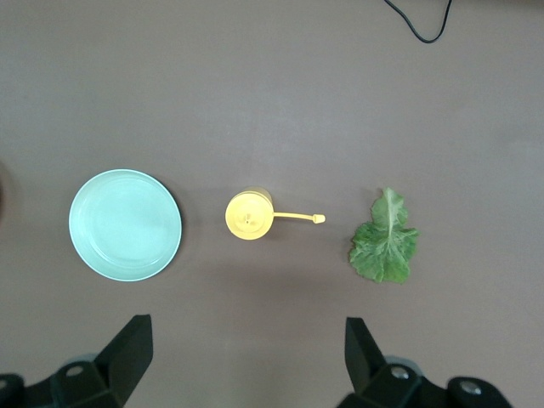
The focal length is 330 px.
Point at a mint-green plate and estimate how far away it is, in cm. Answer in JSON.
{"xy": [124, 223], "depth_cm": 59.0}
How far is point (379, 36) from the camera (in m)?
0.555
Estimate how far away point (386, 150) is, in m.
0.575
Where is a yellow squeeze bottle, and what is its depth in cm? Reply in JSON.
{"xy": [248, 215], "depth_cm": 41.7}
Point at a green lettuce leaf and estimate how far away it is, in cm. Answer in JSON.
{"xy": [386, 246], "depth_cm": 57.4}
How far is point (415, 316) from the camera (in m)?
0.607
